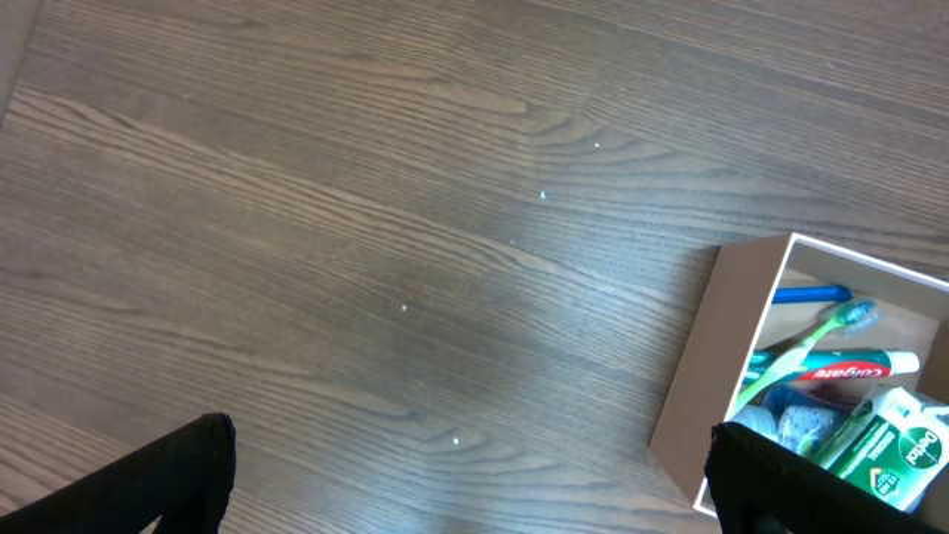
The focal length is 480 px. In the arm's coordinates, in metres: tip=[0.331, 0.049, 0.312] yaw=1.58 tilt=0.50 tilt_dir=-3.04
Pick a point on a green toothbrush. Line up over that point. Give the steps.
Green toothbrush: pixel (851, 313)
Going straight down, the gripper lands at: (494, 323)
Error right in the image ~ 0.283 m
Error up in the image ~ 0.012 m
Image right, in the arm's axes = (cos(yaw), sin(yaw)) = (cos(1.58), sin(1.58)) = (-0.009, 1.000)
Image up, in the arm's axes = (-sin(yaw), cos(yaw)) = (-1.000, -0.009)
Move = error right * image right + error up * image up = 0.283 * (-0.009, 1.000) + 0.012 * (-1.000, -0.009) = (-0.015, 0.283) m
Goal = tip + move = (0.331, 0.049) + (-0.015, 0.283) = (0.316, 0.332) m
Distance to move = sqrt((-0.015)**2 + 0.283**2) = 0.283 m
Lined up already (within 0.02 m)? 0.283 >= 0.02, so no
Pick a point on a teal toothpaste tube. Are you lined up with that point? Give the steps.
Teal toothpaste tube: pixel (828, 364)
Going straight down, the gripper lands at: (494, 323)
Error right in the image ~ 0.264 m
Error up in the image ~ -0.027 m
Image right, in the arm's axes = (cos(yaw), sin(yaw)) = (cos(1.58), sin(1.58)) = (-0.009, 1.000)
Image up, in the arm's axes = (-sin(yaw), cos(yaw)) = (-1.000, -0.009)
Move = error right * image right + error up * image up = 0.264 * (-0.009, 1.000) + (-0.027) * (-1.000, -0.009) = (0.025, 0.264) m
Goal = tip + move = (0.331, 0.049) + (0.025, 0.264) = (0.356, 0.313) m
Distance to move = sqrt(0.025**2 + 0.264**2) = 0.265 m
Lined up (within 0.02 m)? 0.265 >= 0.02, so no
